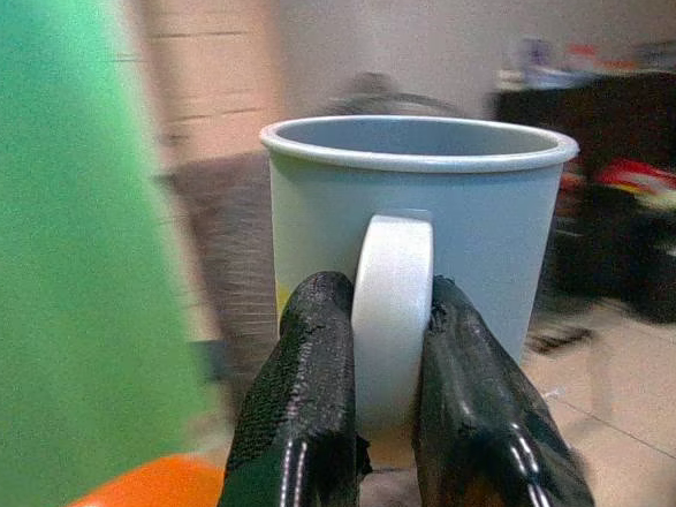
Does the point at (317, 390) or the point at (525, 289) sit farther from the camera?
the point at (525, 289)
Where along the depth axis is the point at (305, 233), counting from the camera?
0.110 metres
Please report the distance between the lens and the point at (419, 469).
0.071 metres
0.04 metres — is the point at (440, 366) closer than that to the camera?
no
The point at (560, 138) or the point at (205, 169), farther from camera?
the point at (205, 169)
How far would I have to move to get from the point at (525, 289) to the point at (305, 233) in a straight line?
0.059 metres
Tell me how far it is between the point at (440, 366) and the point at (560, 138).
0.087 metres
